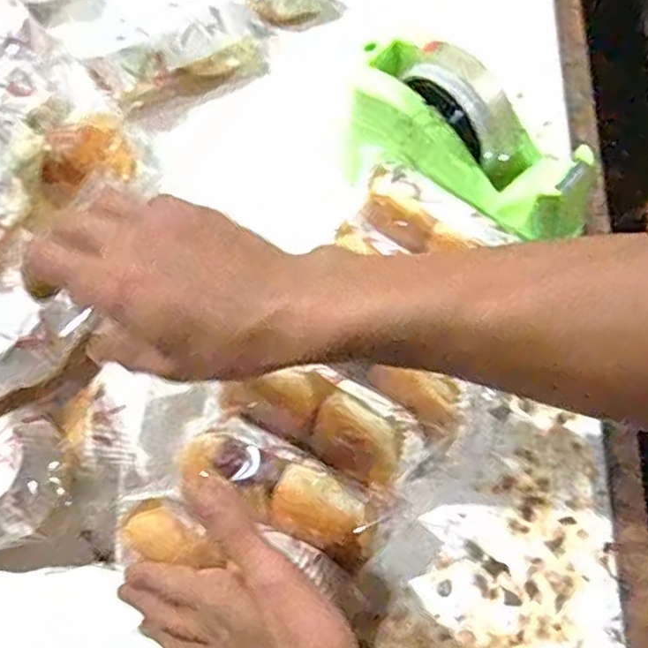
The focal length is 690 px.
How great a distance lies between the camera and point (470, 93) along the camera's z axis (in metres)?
0.448

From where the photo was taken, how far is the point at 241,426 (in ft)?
1.372

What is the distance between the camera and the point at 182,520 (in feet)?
1.250

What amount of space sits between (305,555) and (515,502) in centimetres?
15.2

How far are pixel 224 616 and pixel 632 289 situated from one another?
0.752 feet

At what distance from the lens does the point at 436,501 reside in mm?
451

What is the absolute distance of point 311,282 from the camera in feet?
1.015

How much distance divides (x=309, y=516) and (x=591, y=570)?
0.190 meters

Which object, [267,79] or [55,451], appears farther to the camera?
[267,79]

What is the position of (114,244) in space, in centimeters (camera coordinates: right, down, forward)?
(-9.5, -3.5, 32.4)

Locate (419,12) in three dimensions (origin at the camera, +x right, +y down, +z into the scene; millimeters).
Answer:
(85, -272, 645)

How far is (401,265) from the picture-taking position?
30.2 cm

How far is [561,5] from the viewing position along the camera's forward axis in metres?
0.613

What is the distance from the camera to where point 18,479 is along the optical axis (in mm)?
387

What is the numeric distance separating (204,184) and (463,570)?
1.186ft

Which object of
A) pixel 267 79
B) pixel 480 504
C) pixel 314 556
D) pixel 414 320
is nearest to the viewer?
pixel 414 320

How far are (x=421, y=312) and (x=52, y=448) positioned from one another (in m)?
0.251

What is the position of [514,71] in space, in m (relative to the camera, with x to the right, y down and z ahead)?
(0.159, -0.207, 0.600)

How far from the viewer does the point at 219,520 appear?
0.312 meters

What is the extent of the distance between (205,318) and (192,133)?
31.4 cm

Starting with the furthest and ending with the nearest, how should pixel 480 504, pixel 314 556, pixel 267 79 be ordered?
pixel 267 79 → pixel 480 504 → pixel 314 556

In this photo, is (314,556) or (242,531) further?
(314,556)

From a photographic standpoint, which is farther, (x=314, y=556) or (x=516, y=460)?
(x=516, y=460)
